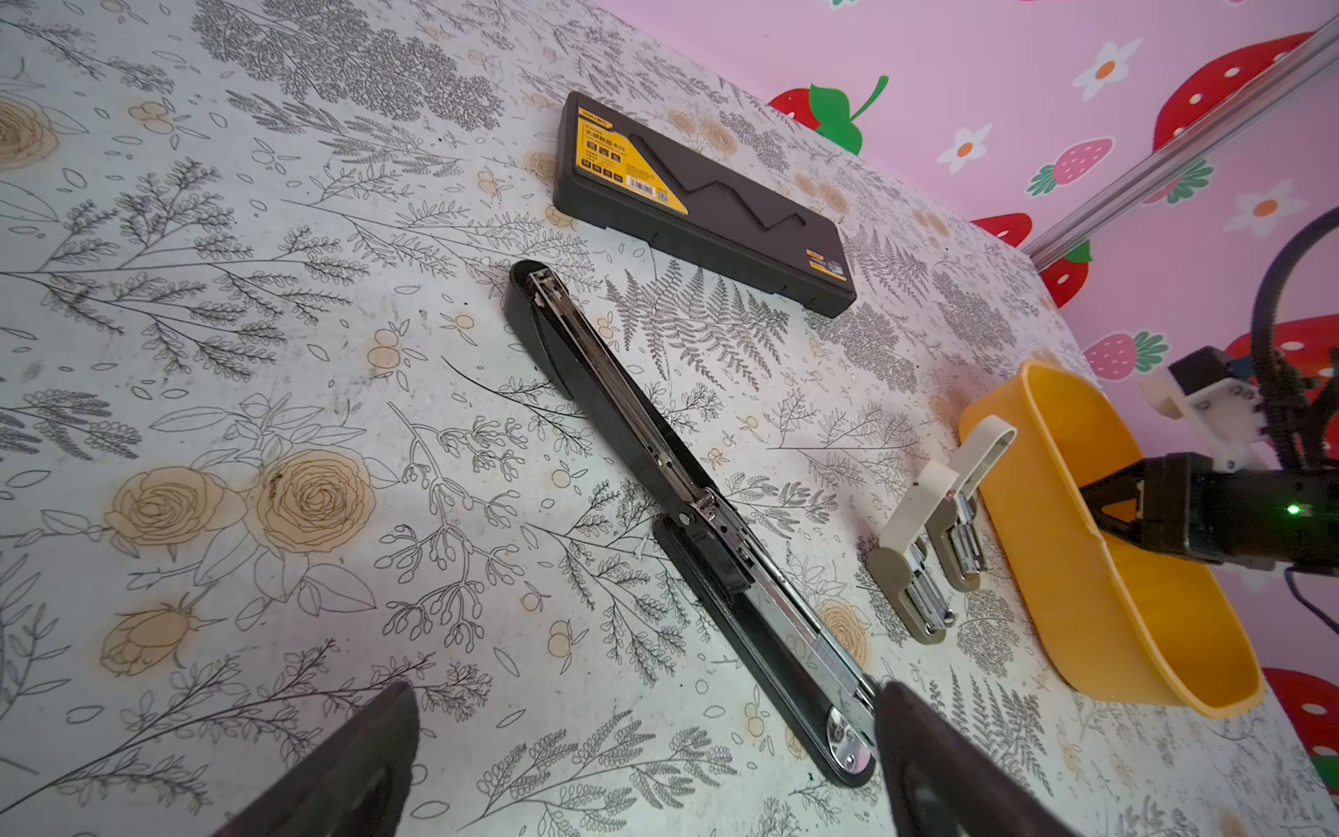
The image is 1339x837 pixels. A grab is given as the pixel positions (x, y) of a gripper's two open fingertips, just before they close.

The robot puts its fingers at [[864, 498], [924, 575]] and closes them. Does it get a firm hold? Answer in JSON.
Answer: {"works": false, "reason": "misses"}

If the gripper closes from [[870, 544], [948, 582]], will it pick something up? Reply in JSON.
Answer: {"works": false, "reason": "slips"}

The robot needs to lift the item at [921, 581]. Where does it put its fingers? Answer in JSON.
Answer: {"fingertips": [[883, 469], [957, 570]]}

